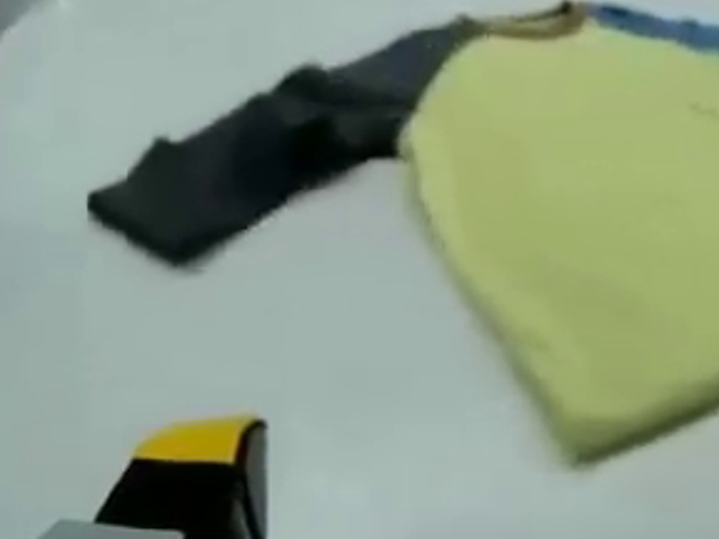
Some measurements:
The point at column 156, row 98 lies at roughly 427 millimeters from the camera.
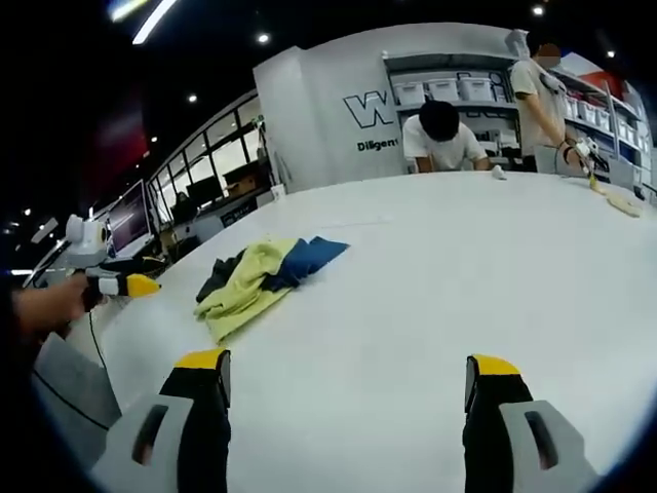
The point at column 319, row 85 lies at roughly 2155 millimeters from the camera.
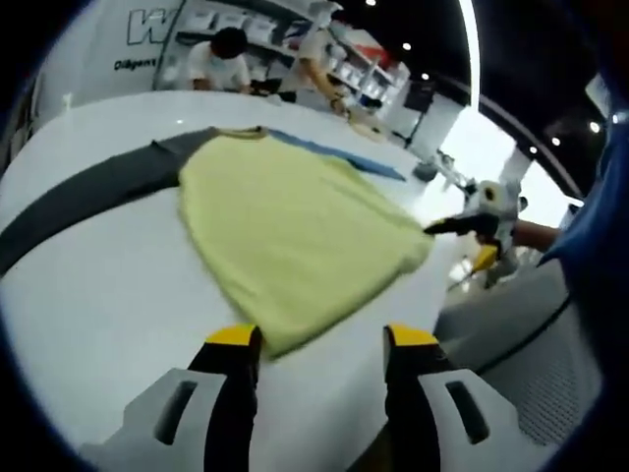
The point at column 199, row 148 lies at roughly 270 millimeters from the camera.
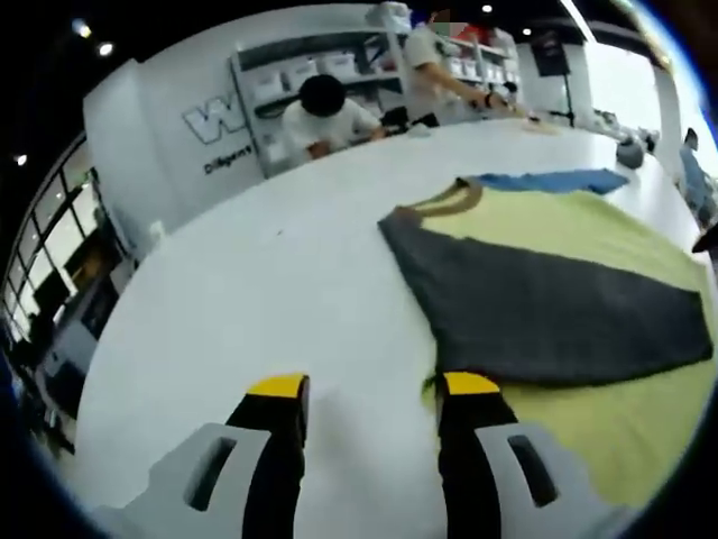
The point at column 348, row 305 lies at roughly 188 millimeters from the camera.
